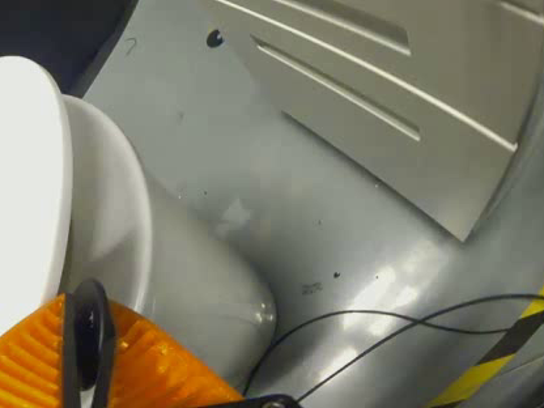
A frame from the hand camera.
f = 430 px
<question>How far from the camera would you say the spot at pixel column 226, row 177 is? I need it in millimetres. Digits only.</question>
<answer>690</answer>
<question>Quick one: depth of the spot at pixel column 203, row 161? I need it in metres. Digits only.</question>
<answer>0.72</answer>
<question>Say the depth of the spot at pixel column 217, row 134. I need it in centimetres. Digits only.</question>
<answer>72</answer>
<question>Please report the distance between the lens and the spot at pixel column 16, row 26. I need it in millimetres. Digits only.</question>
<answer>784</answer>
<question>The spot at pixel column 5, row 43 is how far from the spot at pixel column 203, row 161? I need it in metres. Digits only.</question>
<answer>0.60</answer>
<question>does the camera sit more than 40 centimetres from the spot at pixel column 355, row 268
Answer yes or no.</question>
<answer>yes</answer>
